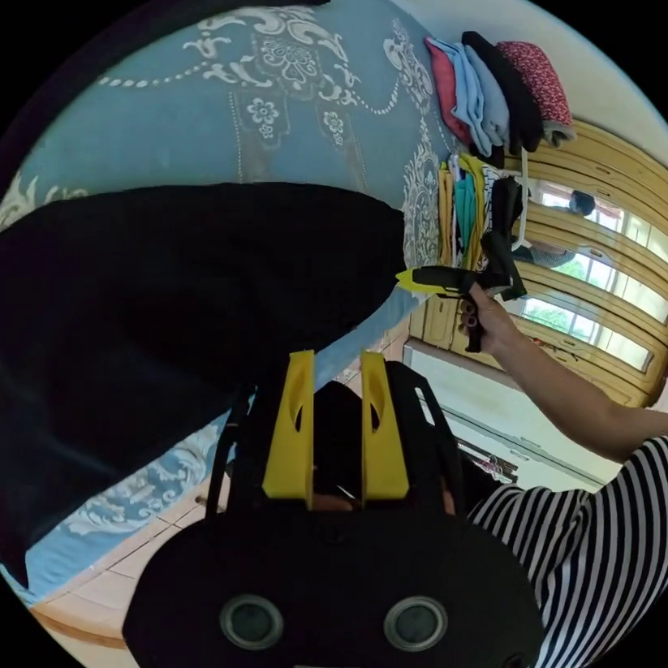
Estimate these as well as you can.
Input: Which is at less depth: the spot at (394, 493) or the spot at (440, 192)?
A: the spot at (440, 192) B: the spot at (394, 493)
Output: B
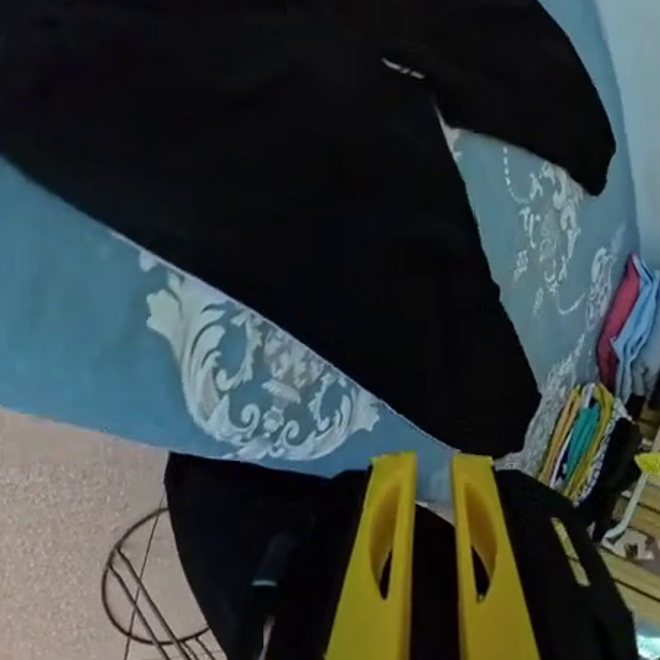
Input: Which is at less depth: the spot at (564, 318) or the spot at (615, 256)?
A: the spot at (615, 256) B: the spot at (564, 318)
Output: B
